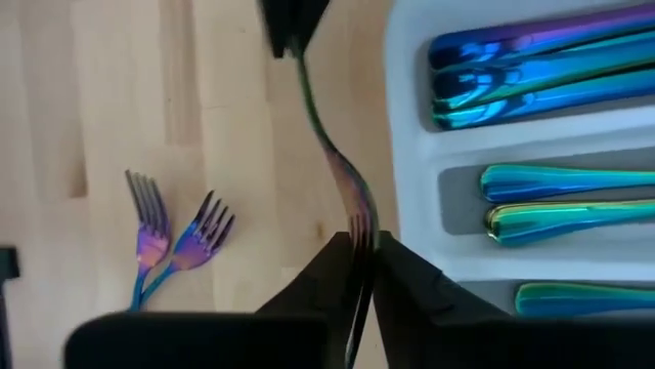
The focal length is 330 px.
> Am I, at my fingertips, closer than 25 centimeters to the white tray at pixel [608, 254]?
Yes.
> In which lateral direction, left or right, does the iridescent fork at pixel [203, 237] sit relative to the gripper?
Left.
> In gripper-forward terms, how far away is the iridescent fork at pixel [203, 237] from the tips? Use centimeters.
Around 8.2 centimeters.
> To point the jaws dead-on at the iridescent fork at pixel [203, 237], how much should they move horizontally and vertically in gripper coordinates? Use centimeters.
Left 8.8 centimeters, down 4.4 centimeters.
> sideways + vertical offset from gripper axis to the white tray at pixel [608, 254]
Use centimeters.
Right 11.4 centimeters, down 2.4 centimeters.
